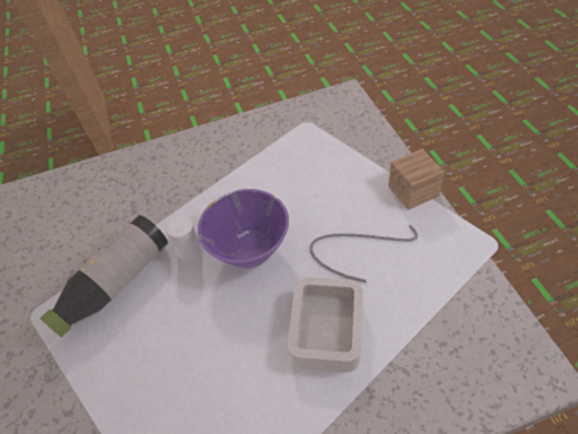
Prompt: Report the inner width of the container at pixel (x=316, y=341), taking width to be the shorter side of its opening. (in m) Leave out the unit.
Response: 0.053

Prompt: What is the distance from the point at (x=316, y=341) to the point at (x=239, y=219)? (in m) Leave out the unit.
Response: 0.172

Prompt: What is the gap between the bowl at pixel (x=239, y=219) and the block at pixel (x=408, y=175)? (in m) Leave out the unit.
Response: 0.142

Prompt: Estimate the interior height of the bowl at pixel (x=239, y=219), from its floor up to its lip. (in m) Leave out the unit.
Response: 0.046

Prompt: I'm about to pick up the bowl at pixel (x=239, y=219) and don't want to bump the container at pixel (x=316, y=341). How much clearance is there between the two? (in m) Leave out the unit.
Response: 0.040

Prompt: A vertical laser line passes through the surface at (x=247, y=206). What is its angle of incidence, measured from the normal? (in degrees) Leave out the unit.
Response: 64

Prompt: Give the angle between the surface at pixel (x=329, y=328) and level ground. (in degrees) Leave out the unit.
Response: 0

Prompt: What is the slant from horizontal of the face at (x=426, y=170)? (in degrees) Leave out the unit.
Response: 0

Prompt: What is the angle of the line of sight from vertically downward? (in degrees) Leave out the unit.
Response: 38

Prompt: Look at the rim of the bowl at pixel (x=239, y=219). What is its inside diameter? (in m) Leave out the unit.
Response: 0.094

